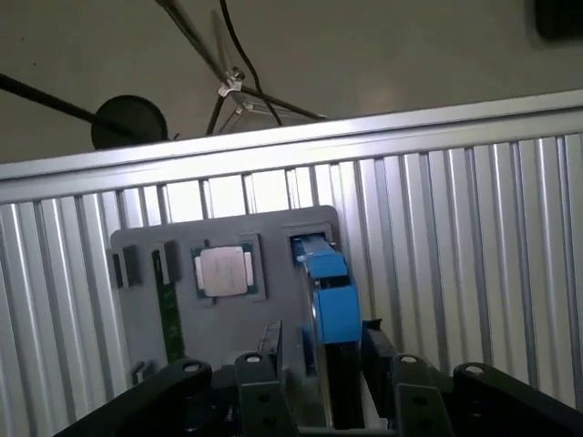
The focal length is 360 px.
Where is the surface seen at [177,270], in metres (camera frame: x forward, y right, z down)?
(0.315, -0.099, 0.041)

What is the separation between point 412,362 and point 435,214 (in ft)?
0.766

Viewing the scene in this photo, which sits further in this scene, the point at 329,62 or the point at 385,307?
the point at 329,62

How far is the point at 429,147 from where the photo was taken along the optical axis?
320 mm

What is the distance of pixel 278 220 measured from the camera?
314mm

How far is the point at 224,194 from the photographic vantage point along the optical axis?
1.065ft

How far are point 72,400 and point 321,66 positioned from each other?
103.9 cm

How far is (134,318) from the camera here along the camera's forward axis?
0.322m

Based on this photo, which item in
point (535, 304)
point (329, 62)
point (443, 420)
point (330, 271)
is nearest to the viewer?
point (443, 420)

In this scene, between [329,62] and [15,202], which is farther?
[329,62]

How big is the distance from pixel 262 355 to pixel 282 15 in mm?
1192

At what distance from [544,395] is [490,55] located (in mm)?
1262

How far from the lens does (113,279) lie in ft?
1.072

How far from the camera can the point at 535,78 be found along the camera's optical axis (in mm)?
1089

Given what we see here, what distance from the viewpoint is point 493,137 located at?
31.8cm

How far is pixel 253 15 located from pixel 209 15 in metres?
0.138

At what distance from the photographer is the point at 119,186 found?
0.324 meters

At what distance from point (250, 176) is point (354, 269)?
12.6 cm

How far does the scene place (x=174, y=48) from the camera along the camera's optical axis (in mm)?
1097

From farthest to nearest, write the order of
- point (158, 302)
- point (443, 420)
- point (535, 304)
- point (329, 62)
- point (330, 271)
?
point (329, 62) → point (535, 304) → point (158, 302) → point (330, 271) → point (443, 420)

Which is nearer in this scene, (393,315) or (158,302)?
(158,302)

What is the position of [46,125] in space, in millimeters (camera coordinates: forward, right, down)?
(1127, -771, -311)

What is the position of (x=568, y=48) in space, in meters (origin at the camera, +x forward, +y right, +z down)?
(1.081, 0.840, -0.530)
